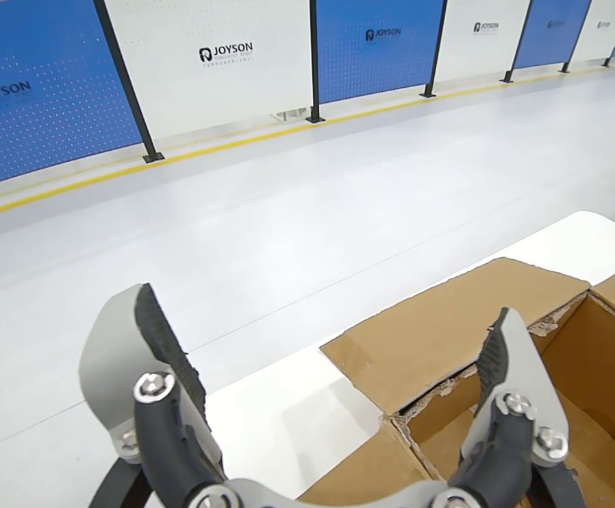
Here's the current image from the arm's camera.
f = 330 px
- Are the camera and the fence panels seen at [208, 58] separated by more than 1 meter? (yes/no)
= yes
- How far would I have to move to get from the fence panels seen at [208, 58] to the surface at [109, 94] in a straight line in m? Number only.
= 0.69
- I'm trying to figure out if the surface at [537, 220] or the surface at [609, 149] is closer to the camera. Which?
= surface at [537, 220]
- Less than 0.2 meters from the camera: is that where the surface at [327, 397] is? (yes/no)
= no
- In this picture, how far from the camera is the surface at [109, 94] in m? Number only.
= 2.25
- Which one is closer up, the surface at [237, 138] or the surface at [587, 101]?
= surface at [237, 138]
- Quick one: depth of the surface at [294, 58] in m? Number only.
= 2.73
